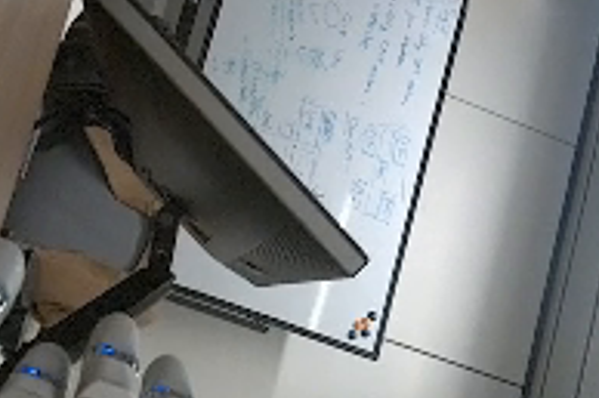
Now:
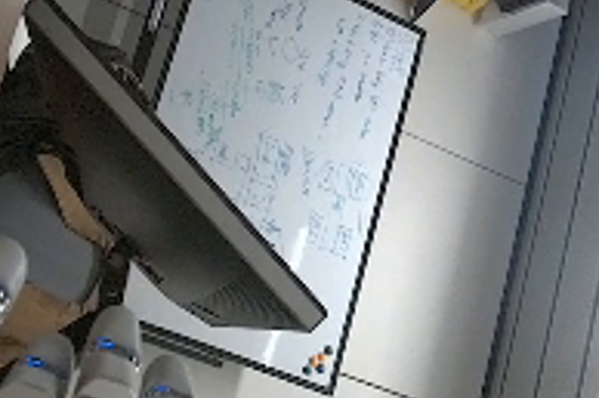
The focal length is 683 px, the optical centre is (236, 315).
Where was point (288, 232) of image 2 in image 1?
[333, 198]
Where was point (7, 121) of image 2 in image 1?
[59, 93]
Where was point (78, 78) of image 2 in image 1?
[133, 44]
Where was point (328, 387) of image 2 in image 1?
[374, 352]
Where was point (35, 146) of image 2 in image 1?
[84, 117]
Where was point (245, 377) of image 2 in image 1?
[290, 344]
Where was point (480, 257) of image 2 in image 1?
[527, 221]
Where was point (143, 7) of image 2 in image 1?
out of view
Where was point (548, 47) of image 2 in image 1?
out of view
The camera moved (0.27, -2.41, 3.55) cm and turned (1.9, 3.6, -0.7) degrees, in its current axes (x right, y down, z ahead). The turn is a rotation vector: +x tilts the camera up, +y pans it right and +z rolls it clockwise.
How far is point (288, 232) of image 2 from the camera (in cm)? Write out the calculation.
In image 1: (333, 198)
Lens distortion: small, but non-square pixels can throw off triangulation
Depth by eye ~ 215.3 cm
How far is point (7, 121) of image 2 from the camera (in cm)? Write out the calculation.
In image 1: (59, 93)
Lens distortion: small, but non-square pixels can throw off triangulation
Depth by eye ~ 144.1 cm
